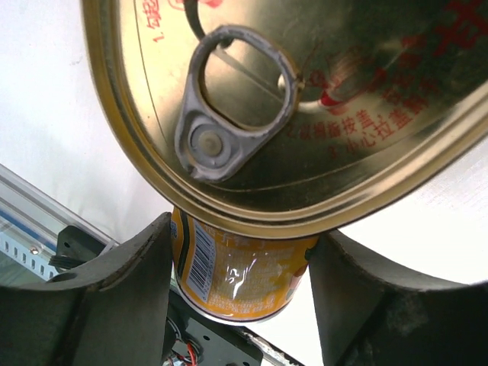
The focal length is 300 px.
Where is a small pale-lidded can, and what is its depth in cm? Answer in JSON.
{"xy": [238, 280], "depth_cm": 11.1}
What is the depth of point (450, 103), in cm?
4.3
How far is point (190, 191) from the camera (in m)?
0.07
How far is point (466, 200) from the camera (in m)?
0.13
